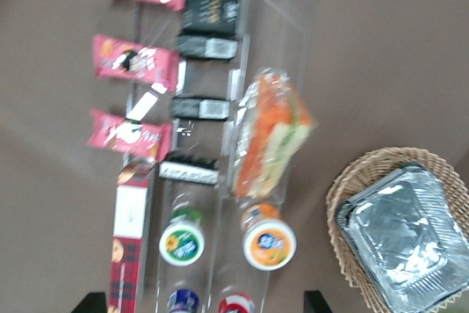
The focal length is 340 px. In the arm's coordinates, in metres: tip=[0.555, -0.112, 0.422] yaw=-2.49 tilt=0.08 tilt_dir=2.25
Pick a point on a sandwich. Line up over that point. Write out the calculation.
Sandwich: at (270, 139)
Going straight down, the gripper lands at: (224, 158)
Offset right in the image ≈ 0.050 m
Offset up in the image ≈ 0.052 m
Image right, in the arm's axes = (cos(yaw), sin(yaw)) = (cos(-2.49), sin(-2.49)) = (-0.795, -0.606)
Image up, in the arm's axes = (-sin(yaw), cos(yaw)) = (0.606, -0.795)
Move = offset right × image right + offset up × image up = 0.050 × (-0.795, -0.606) + 0.052 × (0.606, -0.795) = (-0.008, -0.072) m
Goal = tip + move = (0.555, -0.112) + (-0.008, -0.072) = (0.547, -0.184) m
Length of the move = √((-0.008)² + (-0.072)²) = 0.072 m
Already lined up (within 0.02 m)? 0.072 ≥ 0.02, so no
